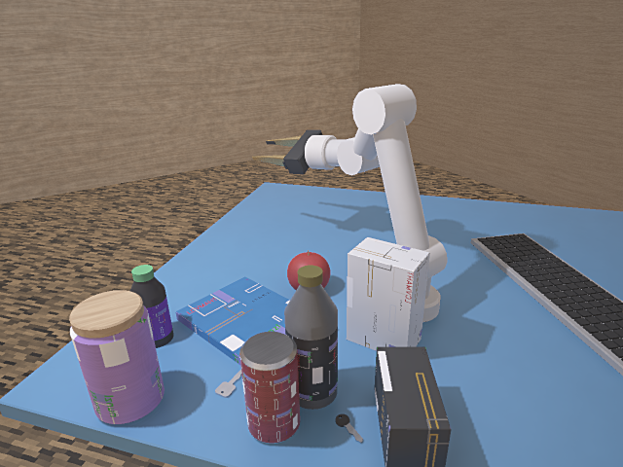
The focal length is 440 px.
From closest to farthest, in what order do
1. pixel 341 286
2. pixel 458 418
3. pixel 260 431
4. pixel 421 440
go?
1. pixel 421 440
2. pixel 260 431
3. pixel 458 418
4. pixel 341 286

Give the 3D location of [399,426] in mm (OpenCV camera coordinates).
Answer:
(92, 202, 464)

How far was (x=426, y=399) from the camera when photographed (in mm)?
497

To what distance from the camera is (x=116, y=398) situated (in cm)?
54.2

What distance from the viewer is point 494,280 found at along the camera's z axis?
85.9 centimetres

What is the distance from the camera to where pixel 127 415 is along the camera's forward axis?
556 millimetres

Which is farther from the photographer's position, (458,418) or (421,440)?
(458,418)

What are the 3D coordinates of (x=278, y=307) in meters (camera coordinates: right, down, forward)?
(-0.056, 0.128, 0.763)

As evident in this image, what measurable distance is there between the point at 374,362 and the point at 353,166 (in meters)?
0.362

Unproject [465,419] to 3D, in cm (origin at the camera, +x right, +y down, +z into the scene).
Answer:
(19.5, 23.6, 56.2)

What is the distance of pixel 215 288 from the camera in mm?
855

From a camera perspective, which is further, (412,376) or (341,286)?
(341,286)

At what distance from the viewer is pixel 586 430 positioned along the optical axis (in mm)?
543

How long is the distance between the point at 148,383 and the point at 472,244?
0.731 meters

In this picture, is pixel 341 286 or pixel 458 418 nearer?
pixel 458 418

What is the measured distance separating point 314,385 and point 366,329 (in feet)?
0.476

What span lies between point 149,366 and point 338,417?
24.7 centimetres

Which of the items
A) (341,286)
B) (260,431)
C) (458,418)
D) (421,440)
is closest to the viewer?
(421,440)

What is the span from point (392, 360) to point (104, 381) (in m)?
0.350

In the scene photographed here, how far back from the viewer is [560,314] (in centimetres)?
73.6

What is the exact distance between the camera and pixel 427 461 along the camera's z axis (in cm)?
48.2

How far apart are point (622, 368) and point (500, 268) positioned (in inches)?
11.87

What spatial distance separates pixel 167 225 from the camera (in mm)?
2851
